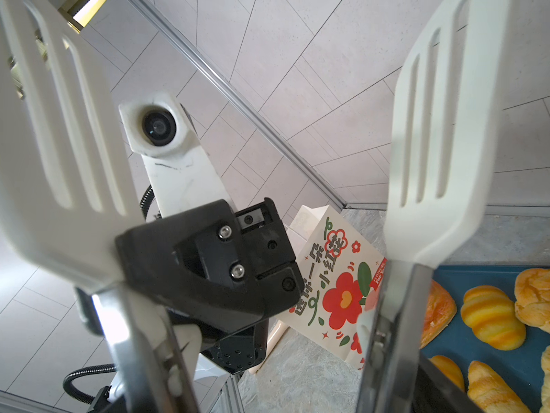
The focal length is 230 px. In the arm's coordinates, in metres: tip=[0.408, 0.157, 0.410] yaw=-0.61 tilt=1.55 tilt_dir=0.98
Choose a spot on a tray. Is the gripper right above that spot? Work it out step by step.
Tray: at (517, 364)
Going straight down, the gripper lands at: (285, 356)
Gap right in the picture ≈ 0.067 m
Gap up in the picture ≈ 0.130 m (as if seen from straight overhead; perspective puts the point's pixel below the landing spot)
Picture right, in the arm's axes = (cos(yaw), sin(yaw)) = (cos(-0.61), sin(-0.61)) = (0.820, -0.573)
Picture up, in the arm's axes = (-sin(yaw), cos(yaw)) = (0.573, 0.820)
Move = gap right × picture right + gap up × picture up = 0.067 × (0.820, -0.573) + 0.130 × (0.573, 0.820) = (0.129, 0.068) m
Goal = tip + move = (0.408, 0.157) + (0.129, 0.068) = (0.537, 0.225) m
Distance to move = √(0.129² + 0.068²) = 0.146 m
Lined up (within 0.02 m)? 0.146 ≥ 0.02, so no
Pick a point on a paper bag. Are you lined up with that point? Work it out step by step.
Paper bag: at (340, 263)
Going straight down, the gripper lands at: (285, 356)
Gap right in the picture ≈ -0.058 m (as if seen from straight overhead; perspective puts the point's pixel right of the landing spot)
Gap up in the picture ≈ 0.295 m
Picture right, in the arm's axes = (cos(yaw), sin(yaw)) = (cos(-0.61), sin(-0.61)) = (0.820, -0.573)
Picture up, in the arm's axes = (-sin(yaw), cos(yaw)) = (0.573, 0.820)
Move = gap right × picture right + gap up × picture up = -0.058 × (0.820, -0.573) + 0.295 × (0.573, 0.820) = (0.121, 0.275) m
Goal = tip + move = (0.408, 0.157) + (0.121, 0.275) = (0.529, 0.432) m
Distance to move = √(0.121² + 0.275²) = 0.300 m
Lined up (within 0.02 m)? 0.300 ≥ 0.02, so no
